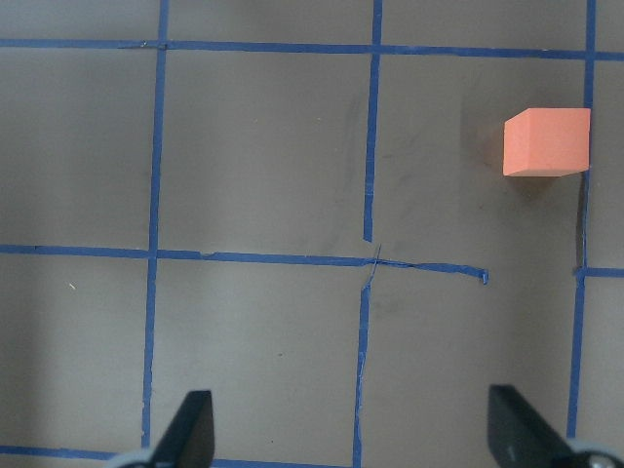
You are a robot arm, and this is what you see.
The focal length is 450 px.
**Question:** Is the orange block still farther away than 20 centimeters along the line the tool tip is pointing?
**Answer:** Yes.

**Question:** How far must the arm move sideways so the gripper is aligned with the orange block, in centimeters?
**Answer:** right by 21.4

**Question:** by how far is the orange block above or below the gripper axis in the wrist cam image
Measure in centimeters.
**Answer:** up by 12.1

